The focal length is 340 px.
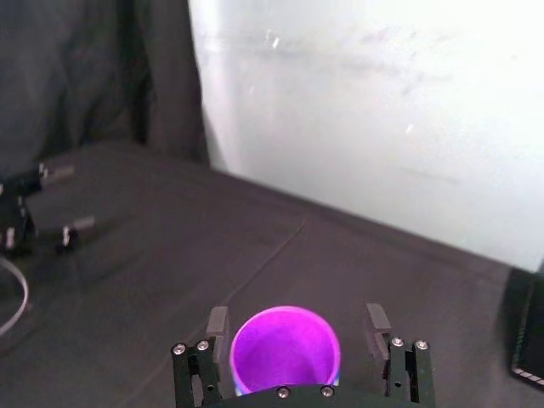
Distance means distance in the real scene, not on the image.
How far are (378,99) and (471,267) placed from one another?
390 millimetres

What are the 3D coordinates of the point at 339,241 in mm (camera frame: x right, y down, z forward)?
(84, 42, 438)

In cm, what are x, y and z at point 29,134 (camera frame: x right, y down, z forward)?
(-50.3, -15.3, 67.8)

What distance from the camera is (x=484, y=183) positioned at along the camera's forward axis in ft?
1.980

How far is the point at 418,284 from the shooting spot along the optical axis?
1.213 feet

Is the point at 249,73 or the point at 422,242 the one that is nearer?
the point at 422,242

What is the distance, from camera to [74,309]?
36.7cm

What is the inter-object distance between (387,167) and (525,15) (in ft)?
1.062

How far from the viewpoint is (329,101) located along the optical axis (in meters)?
0.720

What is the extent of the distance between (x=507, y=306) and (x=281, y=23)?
2.147 ft

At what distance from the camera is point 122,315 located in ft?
1.169

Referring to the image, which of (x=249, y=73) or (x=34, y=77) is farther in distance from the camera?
(x=249, y=73)

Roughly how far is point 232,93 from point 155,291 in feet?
2.107

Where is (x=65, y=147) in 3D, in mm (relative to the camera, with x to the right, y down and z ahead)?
(-465, -138, 737)

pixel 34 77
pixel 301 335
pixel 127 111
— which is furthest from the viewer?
pixel 127 111

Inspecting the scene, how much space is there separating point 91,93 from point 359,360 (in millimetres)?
739

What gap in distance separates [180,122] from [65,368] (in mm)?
606

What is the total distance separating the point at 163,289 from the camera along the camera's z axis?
38.5 cm

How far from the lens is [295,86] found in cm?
75.5

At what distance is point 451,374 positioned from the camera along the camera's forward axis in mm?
285

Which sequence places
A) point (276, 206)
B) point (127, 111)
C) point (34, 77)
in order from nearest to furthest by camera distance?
1. point (276, 206)
2. point (34, 77)
3. point (127, 111)

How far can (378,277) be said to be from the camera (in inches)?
15.07
